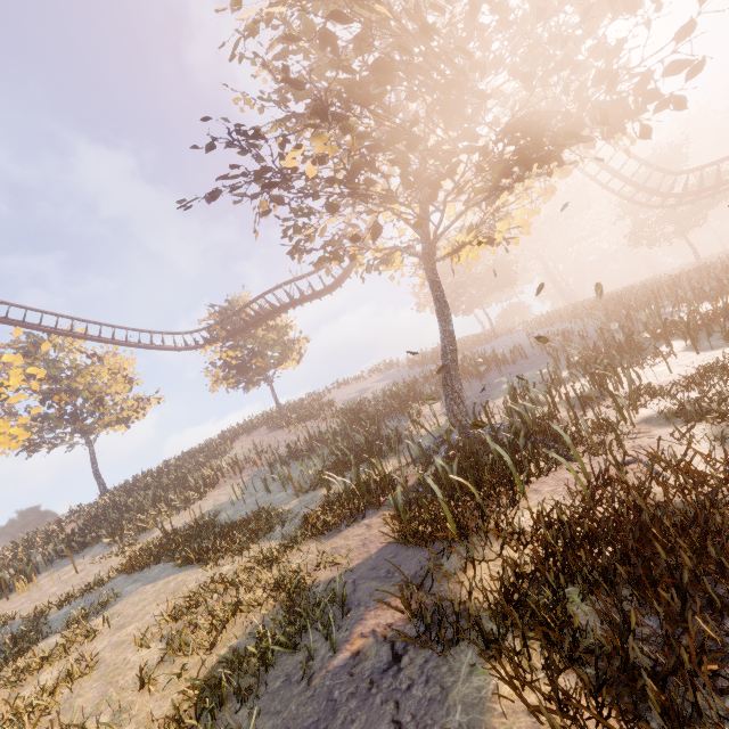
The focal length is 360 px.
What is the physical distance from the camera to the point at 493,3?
6.09 meters

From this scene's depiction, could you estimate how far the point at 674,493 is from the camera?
466 centimetres

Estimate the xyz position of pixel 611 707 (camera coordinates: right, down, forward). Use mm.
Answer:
(1668, 2322, 2465)

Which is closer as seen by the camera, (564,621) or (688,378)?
(564,621)

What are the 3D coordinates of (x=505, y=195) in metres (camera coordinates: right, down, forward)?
(4.43, -5.33, 11.48)

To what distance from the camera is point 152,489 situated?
80.7 feet

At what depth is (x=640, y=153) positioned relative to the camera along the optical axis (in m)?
51.1

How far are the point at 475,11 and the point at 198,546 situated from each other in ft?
45.9

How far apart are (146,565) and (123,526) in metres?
6.84

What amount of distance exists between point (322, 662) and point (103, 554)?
1494 centimetres

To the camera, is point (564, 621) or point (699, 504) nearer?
point (564, 621)

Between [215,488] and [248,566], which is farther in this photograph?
[215,488]

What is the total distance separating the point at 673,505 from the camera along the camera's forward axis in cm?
439

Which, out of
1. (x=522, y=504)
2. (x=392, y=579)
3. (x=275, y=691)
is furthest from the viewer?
(x=522, y=504)

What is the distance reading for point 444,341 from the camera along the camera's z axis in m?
10.7

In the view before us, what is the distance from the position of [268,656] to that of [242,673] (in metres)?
0.39

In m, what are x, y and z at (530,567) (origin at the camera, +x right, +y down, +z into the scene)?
(2.05, 2.52, 4.51)

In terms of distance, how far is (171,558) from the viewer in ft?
35.8

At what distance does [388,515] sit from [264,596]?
2716mm

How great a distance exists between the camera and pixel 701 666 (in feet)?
8.17

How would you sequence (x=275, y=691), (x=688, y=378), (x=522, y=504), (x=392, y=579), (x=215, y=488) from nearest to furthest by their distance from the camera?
(x=275, y=691) < (x=392, y=579) < (x=522, y=504) < (x=688, y=378) < (x=215, y=488)

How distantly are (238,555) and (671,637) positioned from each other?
353 inches

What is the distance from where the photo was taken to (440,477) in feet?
26.9
